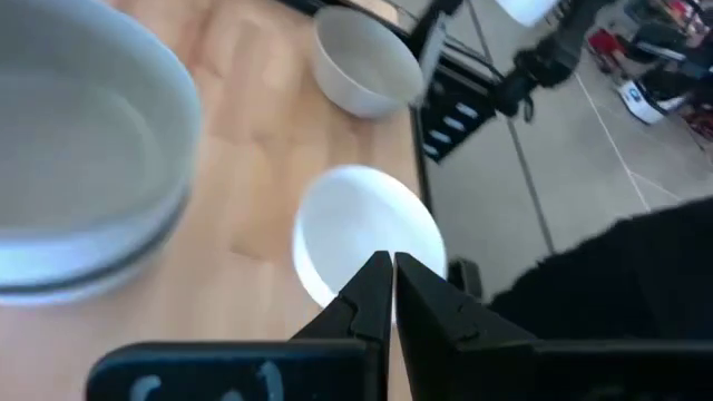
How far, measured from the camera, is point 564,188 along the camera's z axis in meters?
2.078

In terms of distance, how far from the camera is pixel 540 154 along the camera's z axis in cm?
213.0

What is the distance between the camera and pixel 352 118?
1.585 ft

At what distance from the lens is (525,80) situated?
0.594 metres

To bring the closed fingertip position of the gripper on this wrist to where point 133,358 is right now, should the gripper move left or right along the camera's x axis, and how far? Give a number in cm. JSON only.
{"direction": "left", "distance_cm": 3.2}

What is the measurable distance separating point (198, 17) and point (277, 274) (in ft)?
1.065

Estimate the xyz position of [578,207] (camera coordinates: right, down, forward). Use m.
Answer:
(1.261, 0.019, 2.064)

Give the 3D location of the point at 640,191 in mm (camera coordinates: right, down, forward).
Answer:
(2036, -98, 2594)

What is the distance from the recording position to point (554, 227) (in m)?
1.842

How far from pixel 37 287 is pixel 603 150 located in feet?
10.241

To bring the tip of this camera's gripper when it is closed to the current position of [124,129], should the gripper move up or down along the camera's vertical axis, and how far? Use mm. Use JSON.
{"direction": "up", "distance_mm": 70}

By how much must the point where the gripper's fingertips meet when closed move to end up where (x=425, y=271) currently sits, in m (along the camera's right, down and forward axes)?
(0.006, -0.003, -0.021)

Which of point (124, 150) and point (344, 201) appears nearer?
point (124, 150)

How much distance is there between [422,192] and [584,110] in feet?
9.564

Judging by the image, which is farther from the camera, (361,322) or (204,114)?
(204,114)

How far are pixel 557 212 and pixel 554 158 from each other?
419mm

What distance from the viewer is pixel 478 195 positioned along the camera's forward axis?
1.659 meters

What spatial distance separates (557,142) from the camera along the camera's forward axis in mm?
2304

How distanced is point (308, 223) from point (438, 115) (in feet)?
1.325

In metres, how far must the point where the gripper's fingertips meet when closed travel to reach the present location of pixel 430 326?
0.042

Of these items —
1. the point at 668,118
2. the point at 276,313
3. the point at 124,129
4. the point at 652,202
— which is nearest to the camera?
the point at 124,129

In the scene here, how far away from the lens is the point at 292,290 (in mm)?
328

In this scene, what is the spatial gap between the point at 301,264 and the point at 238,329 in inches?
2.79

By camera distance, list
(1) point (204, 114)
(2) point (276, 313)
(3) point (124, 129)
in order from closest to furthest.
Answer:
(3) point (124, 129), (2) point (276, 313), (1) point (204, 114)

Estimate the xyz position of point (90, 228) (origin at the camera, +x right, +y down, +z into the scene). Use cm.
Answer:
(-12.9, 1.2, 17.1)

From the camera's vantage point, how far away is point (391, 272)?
0.088 meters
